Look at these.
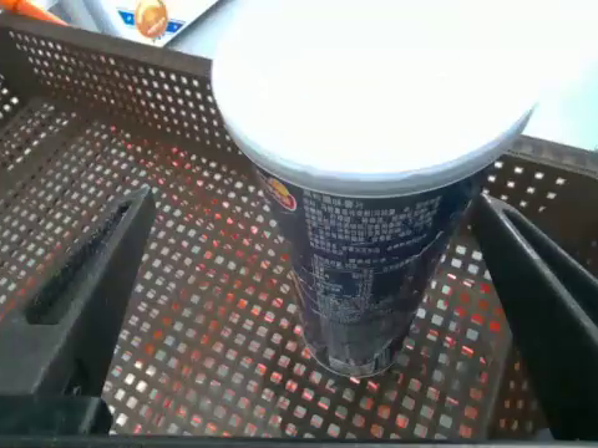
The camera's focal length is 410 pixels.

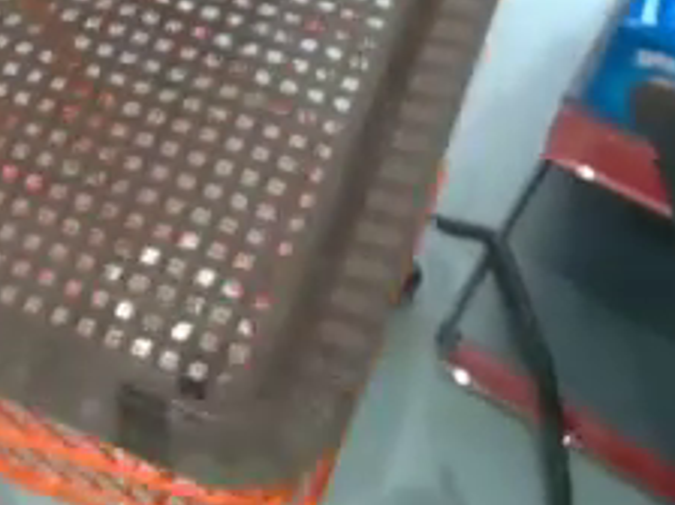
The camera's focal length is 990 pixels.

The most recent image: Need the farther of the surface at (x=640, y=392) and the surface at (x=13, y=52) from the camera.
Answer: surface at (x=640, y=392)
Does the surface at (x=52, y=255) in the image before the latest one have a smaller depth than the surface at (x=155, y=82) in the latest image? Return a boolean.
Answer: True
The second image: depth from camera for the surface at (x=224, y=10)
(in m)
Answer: 0.399
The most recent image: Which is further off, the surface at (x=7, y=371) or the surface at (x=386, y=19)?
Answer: surface at (x=386, y=19)
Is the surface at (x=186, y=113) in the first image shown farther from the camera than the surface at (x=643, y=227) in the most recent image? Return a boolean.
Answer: False
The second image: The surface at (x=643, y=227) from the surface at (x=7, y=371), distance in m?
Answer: 0.957
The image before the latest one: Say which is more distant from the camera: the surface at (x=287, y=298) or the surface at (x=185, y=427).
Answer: surface at (x=287, y=298)
